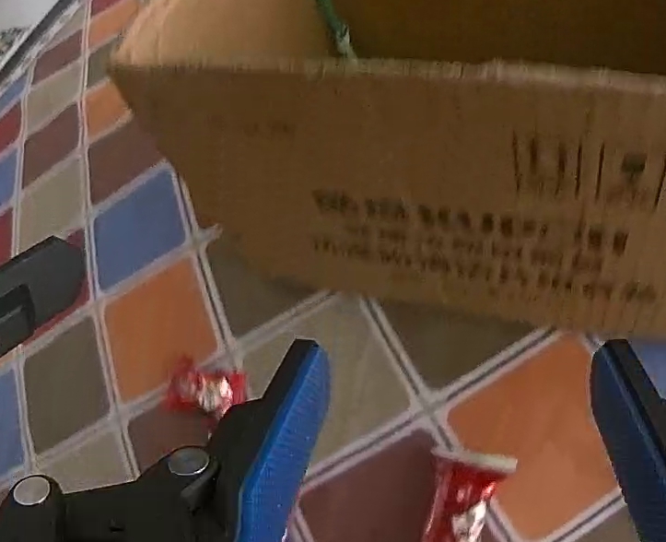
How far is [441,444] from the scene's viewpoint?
0.23 metres

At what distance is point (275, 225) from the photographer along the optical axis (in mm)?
225

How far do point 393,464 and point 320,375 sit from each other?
12.7 cm

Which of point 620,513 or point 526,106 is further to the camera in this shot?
point 620,513

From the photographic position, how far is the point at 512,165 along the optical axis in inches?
5.40

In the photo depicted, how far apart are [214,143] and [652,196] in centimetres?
13.5

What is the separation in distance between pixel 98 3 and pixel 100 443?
50.8 centimetres

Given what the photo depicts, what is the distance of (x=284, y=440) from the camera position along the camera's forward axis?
99 mm

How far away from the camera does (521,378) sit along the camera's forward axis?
9.04 inches

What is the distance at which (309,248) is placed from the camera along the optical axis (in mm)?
235

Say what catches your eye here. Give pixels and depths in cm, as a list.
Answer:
- small red candy (204, 389): 26.2 cm
- red wrapper (457, 513): 19.5 cm

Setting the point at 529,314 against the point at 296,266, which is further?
the point at 296,266

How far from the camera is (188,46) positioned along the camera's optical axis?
20.6 cm

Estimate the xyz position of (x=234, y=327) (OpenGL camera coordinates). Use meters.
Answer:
(-0.051, -0.030, -0.291)

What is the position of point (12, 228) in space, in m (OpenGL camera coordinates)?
(-0.260, 0.025, -0.404)

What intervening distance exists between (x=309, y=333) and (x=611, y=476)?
15.1 cm

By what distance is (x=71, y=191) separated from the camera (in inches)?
15.61

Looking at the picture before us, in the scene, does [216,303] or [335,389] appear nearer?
[335,389]
